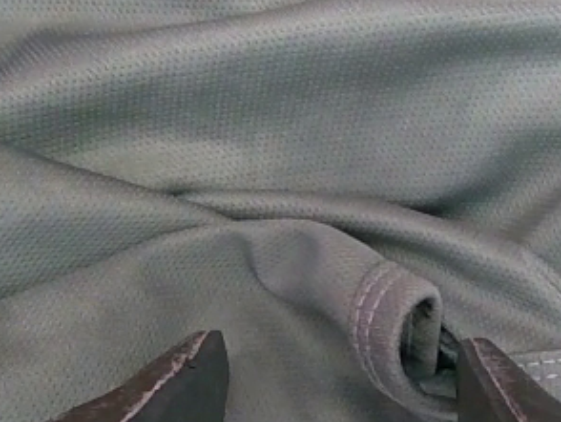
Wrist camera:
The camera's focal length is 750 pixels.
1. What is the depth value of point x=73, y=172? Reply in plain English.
Around 163 mm.
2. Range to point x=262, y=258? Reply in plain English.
Its depth is about 165 mm.
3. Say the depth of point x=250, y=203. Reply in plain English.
Approximately 167 mm.
